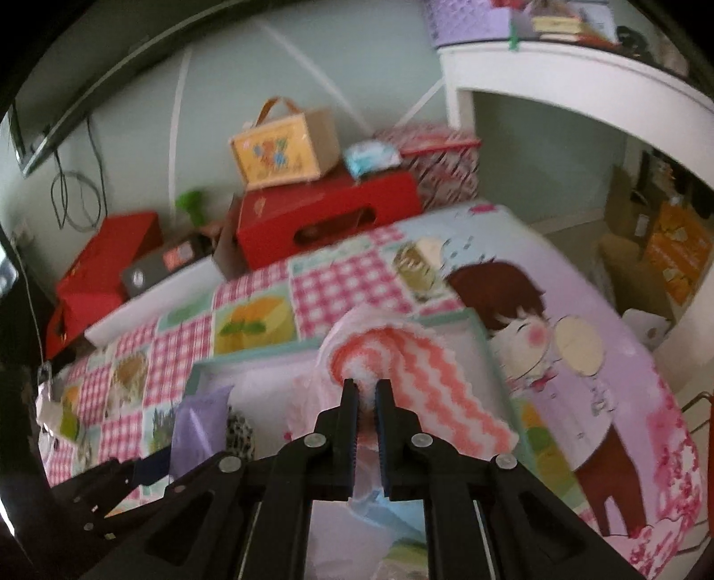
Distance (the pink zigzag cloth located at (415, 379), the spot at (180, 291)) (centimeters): 44.2
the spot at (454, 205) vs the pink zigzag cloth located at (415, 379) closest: pink zigzag cloth located at (415, 379)
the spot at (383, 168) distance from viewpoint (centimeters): 46.0
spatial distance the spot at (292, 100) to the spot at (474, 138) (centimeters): 42.3
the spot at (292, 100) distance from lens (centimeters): 48.1
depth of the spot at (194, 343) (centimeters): 31.7
